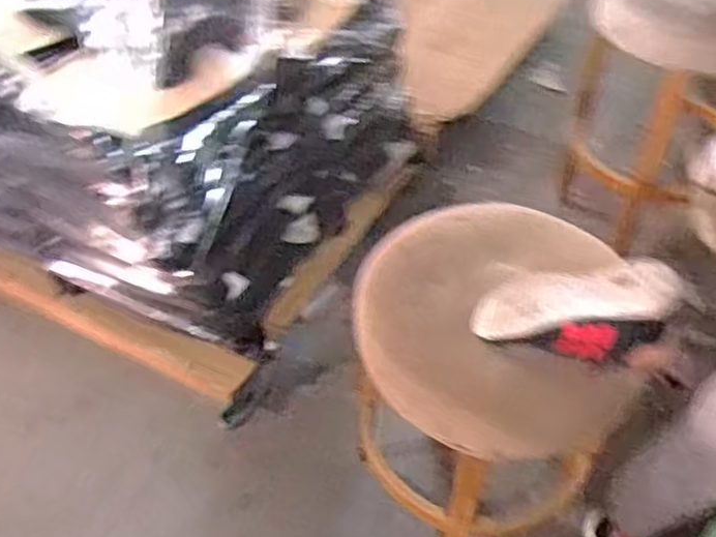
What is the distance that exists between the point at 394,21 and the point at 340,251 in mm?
584

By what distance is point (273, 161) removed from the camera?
1.524 metres

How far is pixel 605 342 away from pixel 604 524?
0.599m

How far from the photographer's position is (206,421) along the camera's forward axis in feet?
5.507

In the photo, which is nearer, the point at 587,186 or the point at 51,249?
the point at 51,249

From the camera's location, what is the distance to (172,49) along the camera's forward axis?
1.426m

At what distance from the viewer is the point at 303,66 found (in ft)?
4.991

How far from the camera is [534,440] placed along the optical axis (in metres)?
1.095

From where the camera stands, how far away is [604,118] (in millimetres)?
2067

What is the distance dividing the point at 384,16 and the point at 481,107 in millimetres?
810

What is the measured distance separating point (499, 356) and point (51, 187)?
0.983 metres

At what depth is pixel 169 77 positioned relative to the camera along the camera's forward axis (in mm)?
1390

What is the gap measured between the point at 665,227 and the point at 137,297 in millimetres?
1290

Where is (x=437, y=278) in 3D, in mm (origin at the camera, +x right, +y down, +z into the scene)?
(126, 16, 1188)

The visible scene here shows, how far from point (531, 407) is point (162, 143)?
79.8 centimetres

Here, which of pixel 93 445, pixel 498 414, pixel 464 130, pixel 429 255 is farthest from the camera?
pixel 464 130

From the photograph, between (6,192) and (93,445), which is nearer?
(6,192)

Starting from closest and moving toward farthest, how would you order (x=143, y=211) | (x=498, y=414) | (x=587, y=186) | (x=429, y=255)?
1. (x=498, y=414)
2. (x=429, y=255)
3. (x=143, y=211)
4. (x=587, y=186)

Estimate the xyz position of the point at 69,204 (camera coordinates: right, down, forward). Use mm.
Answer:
(-624, -139, 1563)

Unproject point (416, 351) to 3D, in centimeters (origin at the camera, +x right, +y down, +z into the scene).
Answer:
(8.9, 12.7, 114.1)

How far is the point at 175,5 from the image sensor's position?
4.858ft

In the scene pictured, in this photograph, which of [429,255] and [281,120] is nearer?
[429,255]

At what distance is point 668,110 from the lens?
1829mm
